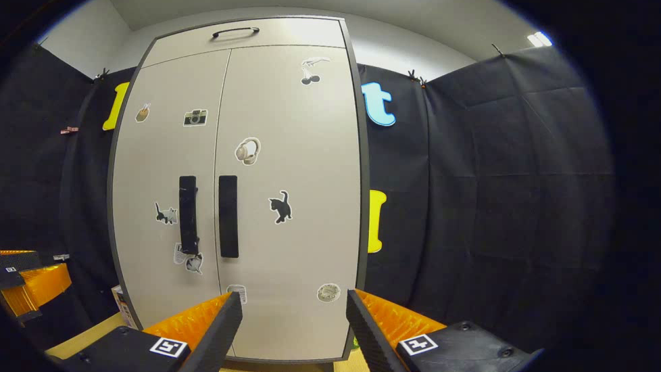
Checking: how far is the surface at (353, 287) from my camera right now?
36.4 centimeters

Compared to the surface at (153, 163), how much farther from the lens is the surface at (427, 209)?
70.0 centimeters

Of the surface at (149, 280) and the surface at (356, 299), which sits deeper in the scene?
the surface at (149, 280)

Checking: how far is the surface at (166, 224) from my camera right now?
30.4 centimeters

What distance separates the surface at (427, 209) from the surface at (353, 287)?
78.3 centimeters

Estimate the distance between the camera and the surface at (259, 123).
34.8 centimeters

